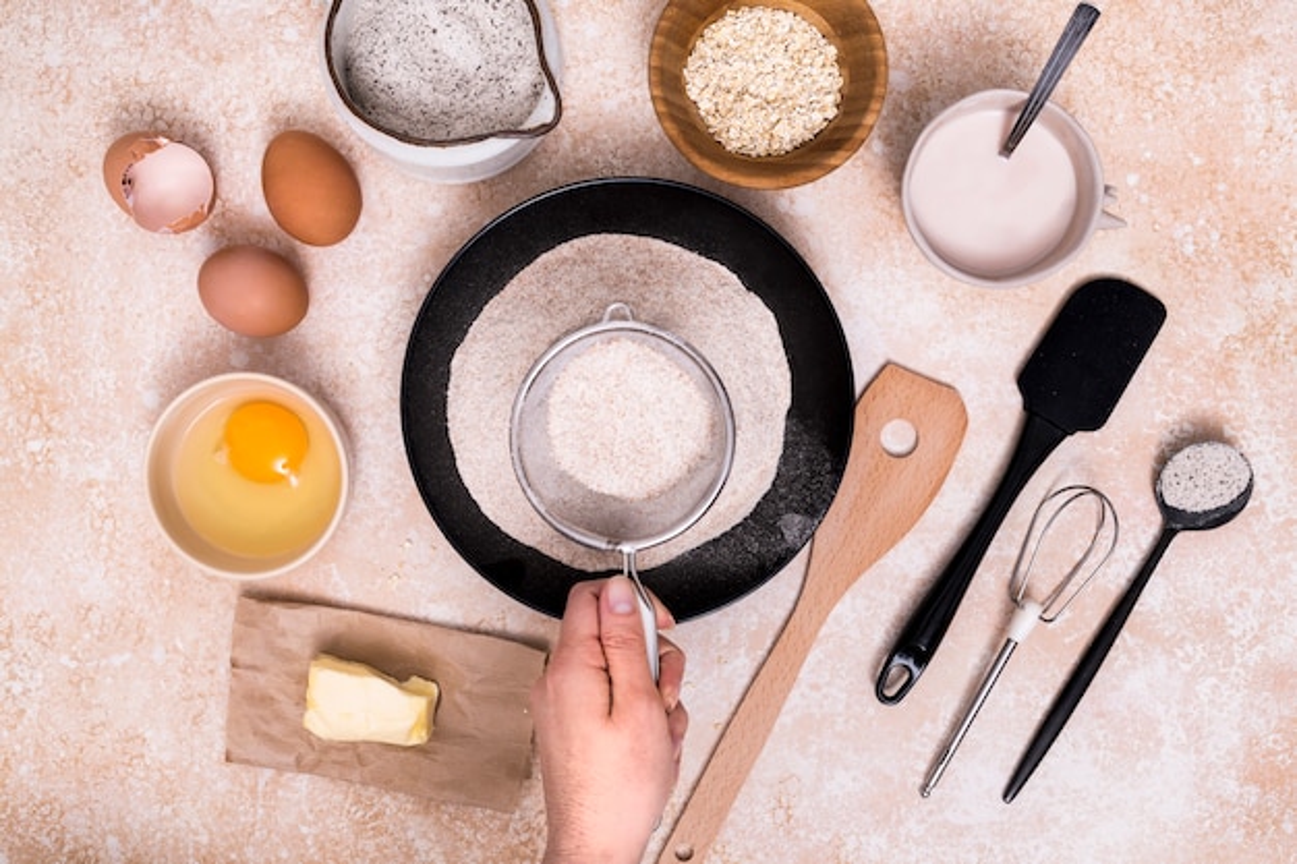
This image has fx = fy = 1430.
### How long is the wire whisk? Answer in mm. Roughly is fine. Format: JSON
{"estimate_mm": 178}

### What would you say the width of the metal sieve is? Answer in mm. Roughly is fine. Format: JSON
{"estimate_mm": 103}

### What is the longest dimension of the brown parchment paper? Answer in mm. Roughly is fine. Format: JSON
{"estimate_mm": 154}

### What would the black silicone spatula seen at x=1053, y=415 measure tip to tip? Answer in mm. Roughly is fine. Format: JSON
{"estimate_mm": 239}

### How far apart, point to point, are the wire whisk seen at x=1036, y=606 and the black silicone spatula seen at x=1053, y=415? Answer in mm. Roughly is fine. Format: JSON
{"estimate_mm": 95}

### What's the distance from my viewpoint to the metal sieve? Answer in mm. Roughly is fine. Format: JSON
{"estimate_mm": 682}

### Along the viewing direction, how far away is the black silicone spatula seen at x=1053, y=415? Answer in mm. Roughly is fine. Format: JSON
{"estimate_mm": 706}

### Along the viewing direction, how far away is the brown parchment paper? Answer in mm. Roughly is fine. Format: JSON
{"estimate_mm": 723}

